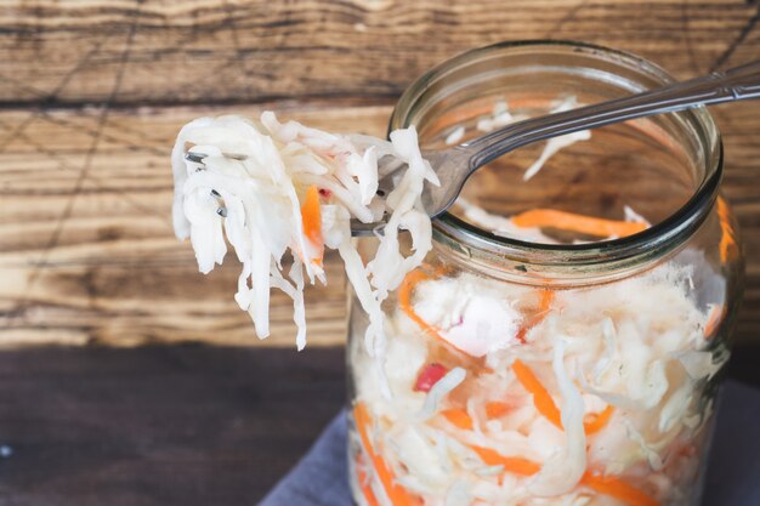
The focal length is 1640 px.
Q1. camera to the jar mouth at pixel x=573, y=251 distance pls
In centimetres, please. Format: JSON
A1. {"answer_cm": 39.3}

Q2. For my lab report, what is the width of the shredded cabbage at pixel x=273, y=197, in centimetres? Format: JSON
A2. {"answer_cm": 6.4}

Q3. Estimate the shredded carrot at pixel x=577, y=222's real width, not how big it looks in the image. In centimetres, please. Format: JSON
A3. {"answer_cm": 0.5}

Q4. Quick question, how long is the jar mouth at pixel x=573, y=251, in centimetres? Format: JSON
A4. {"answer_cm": 8.0}

